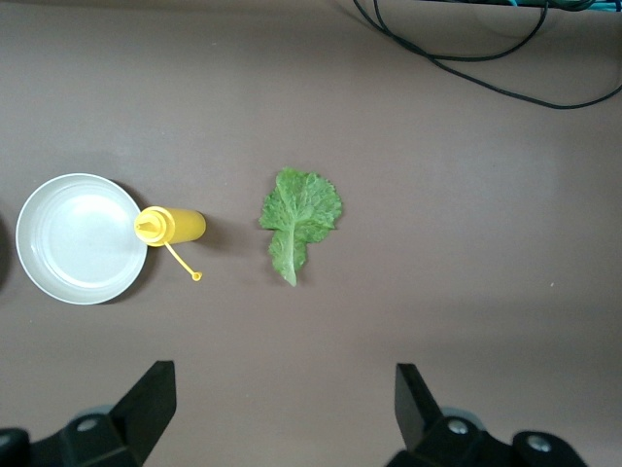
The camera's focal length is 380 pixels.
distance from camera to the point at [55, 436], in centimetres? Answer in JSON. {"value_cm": 10.2}
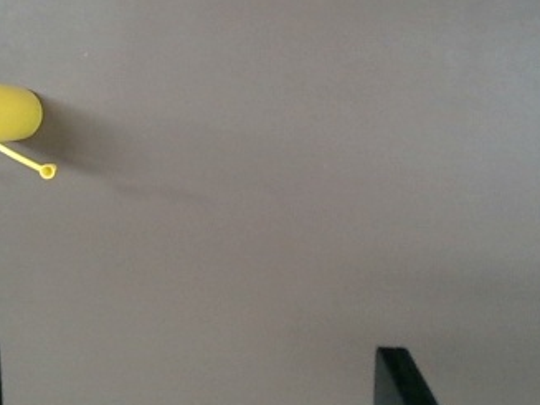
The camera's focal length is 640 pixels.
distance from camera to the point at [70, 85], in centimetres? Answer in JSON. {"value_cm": 55.1}
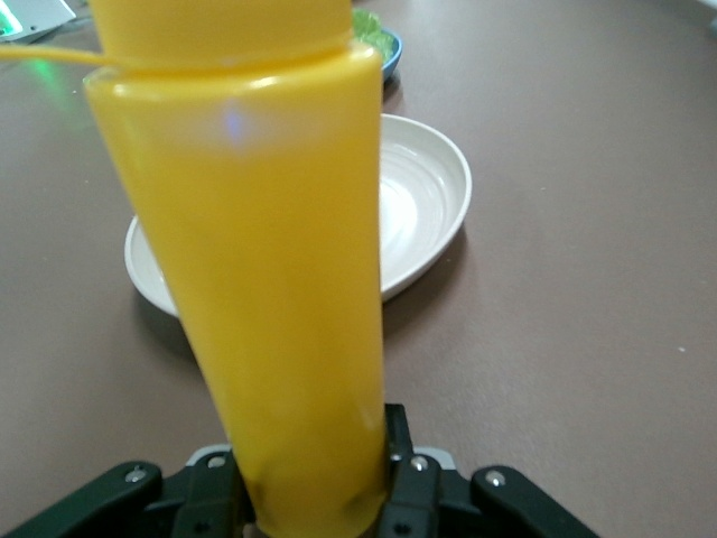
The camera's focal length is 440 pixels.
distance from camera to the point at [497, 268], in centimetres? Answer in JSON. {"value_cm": 22.1}
